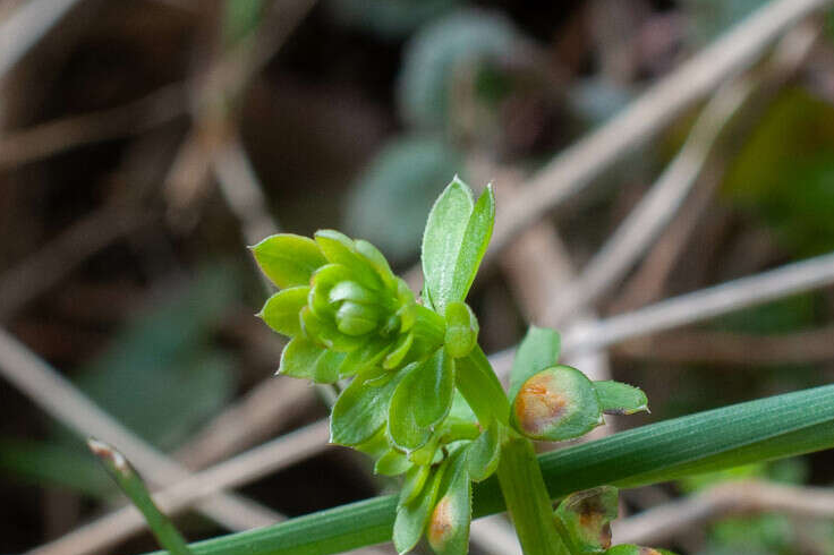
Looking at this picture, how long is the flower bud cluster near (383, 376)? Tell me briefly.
Estimated 2.0 centimetres.
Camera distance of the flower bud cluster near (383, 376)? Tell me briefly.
10.7 centimetres or so.
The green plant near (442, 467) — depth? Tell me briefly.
Approximately 11.3 centimetres.
